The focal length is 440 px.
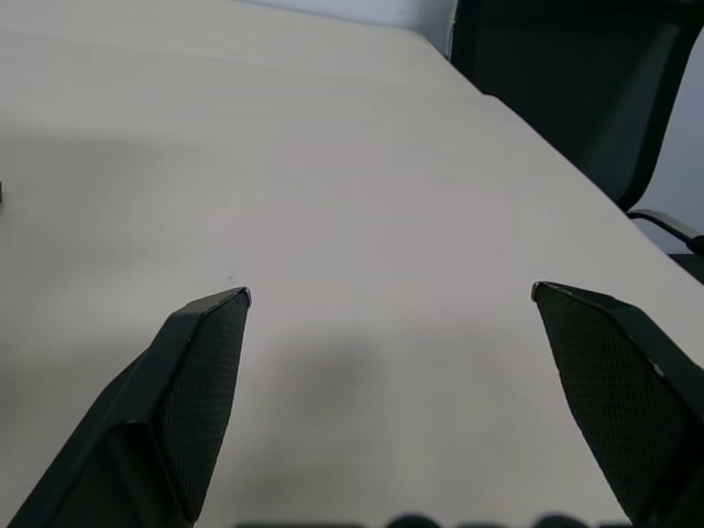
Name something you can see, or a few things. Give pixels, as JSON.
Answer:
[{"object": "black chair", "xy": [573, 88]}]

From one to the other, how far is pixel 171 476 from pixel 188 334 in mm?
21

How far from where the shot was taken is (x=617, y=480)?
0.073 meters

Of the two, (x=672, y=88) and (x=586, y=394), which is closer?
(x=586, y=394)

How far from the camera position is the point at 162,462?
6.1 cm

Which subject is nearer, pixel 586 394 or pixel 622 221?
pixel 586 394

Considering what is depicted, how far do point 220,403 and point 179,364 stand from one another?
0.80 inches

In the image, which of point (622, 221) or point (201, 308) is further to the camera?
point (622, 221)

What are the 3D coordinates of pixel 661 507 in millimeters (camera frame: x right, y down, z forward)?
(47, 36, 64)

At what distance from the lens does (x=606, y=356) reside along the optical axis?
0.076 m

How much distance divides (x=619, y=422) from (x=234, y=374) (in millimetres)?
74

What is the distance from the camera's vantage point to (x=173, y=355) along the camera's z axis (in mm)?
67

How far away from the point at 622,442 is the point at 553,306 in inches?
1.22

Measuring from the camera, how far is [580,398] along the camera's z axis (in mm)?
85

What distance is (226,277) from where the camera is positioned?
16.9cm

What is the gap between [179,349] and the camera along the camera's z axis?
6.9 cm

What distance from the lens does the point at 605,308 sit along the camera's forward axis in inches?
3.05

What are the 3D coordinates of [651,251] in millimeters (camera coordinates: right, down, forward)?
(189, -7, 265)
